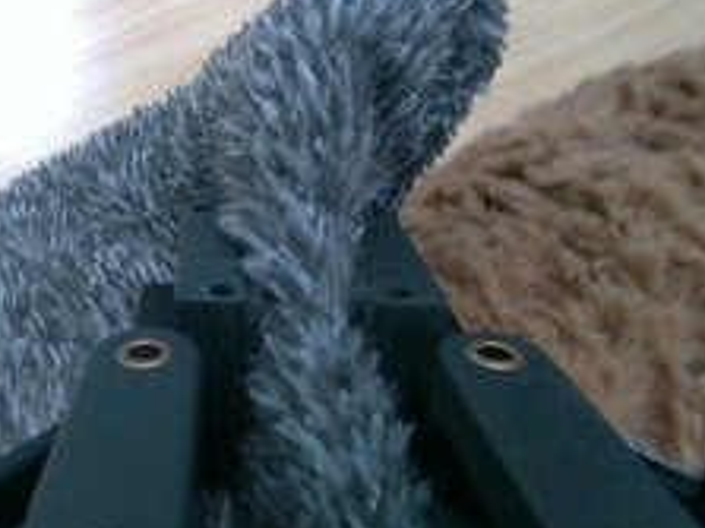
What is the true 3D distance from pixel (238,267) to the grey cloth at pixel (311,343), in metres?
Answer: 0.016 metres.
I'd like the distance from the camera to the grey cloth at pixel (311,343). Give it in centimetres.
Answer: 8.3 centimetres.
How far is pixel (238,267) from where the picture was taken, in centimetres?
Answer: 9.1 centimetres.
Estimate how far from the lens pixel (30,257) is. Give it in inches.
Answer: 5.2 inches.
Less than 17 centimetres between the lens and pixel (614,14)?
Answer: No.
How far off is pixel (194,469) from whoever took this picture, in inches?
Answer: 2.4 inches.
